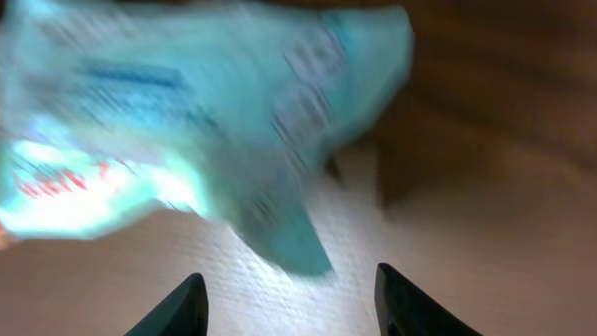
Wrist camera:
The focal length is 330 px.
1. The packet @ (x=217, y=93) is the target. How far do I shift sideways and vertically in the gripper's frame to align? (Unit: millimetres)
It's 17 millimetres to the left and 56 millimetres up in the gripper's frame.
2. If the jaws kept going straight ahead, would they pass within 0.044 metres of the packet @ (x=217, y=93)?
No.
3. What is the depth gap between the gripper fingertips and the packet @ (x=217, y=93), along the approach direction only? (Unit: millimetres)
14 millimetres ahead.
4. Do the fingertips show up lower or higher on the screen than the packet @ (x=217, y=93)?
In the image, the fingertips appear lower than the packet @ (x=217, y=93).
